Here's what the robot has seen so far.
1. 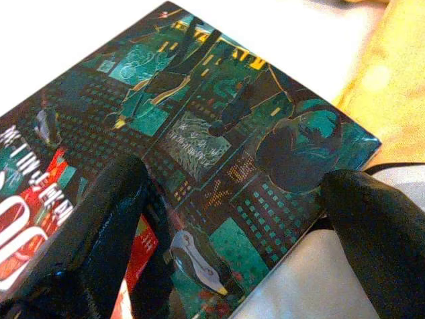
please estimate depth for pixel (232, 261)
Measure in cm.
8.9 cm
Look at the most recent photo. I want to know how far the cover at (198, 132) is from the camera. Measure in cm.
11.1 cm
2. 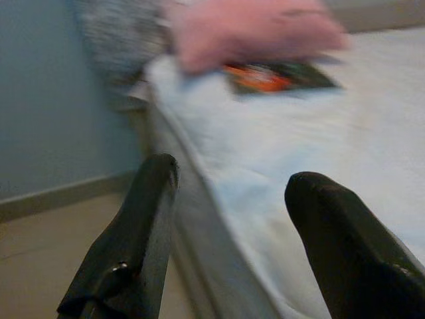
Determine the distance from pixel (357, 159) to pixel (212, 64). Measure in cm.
33.9 cm
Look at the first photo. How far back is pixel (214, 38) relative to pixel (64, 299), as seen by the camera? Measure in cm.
8.1 cm
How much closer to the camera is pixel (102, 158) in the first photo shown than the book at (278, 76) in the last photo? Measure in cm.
40.5 cm
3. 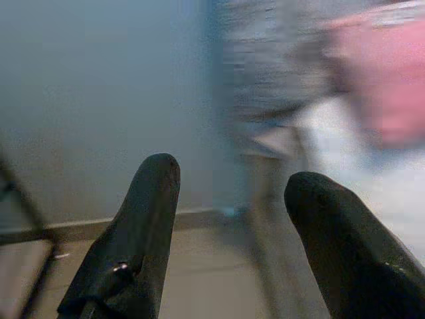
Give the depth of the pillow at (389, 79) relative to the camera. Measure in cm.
33.0 cm
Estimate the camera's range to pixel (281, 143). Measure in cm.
51.2 cm
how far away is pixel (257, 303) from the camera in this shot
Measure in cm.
78.1 cm
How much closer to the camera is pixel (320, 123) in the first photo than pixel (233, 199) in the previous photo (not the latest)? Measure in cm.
19.8 cm
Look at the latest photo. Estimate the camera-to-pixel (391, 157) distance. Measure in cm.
33.7 cm
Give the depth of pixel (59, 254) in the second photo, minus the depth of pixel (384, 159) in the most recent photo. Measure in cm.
54.7 cm
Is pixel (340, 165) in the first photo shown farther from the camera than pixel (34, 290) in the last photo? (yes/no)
No
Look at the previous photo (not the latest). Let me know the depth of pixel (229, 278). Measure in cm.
32.7 cm
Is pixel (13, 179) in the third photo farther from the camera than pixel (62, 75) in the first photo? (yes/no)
Yes
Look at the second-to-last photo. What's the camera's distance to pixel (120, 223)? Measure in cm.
6.5 cm
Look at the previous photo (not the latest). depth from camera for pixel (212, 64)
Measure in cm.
54.1 cm
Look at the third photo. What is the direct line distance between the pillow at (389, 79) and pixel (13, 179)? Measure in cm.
99.0 cm
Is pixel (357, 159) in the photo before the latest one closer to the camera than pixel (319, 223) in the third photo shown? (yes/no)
No
